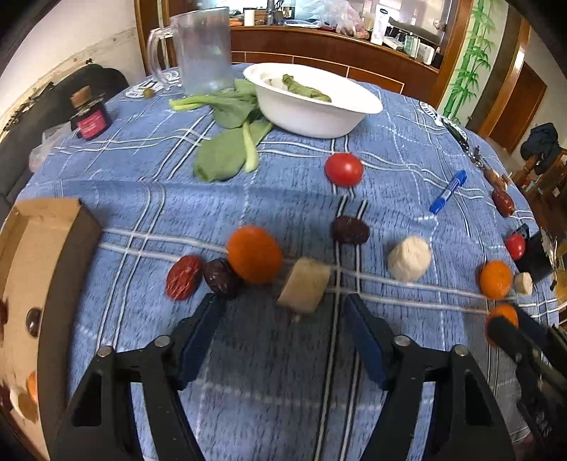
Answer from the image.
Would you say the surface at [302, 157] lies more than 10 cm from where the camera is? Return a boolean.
True
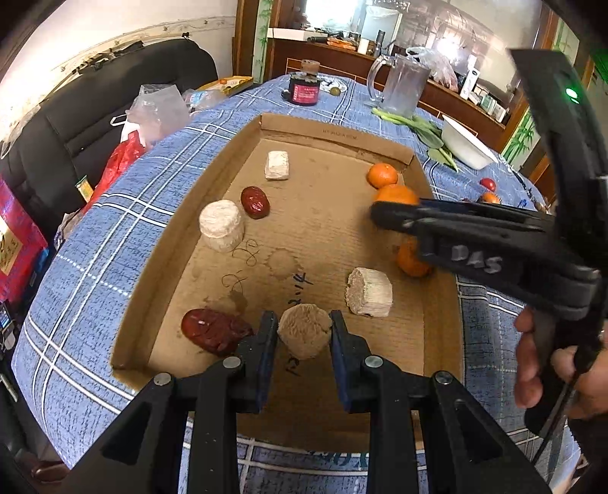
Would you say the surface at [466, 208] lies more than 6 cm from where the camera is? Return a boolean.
True
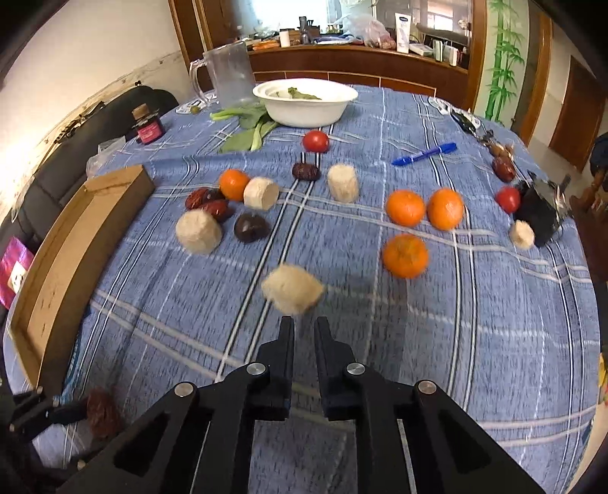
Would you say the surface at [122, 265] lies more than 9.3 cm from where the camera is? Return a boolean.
True
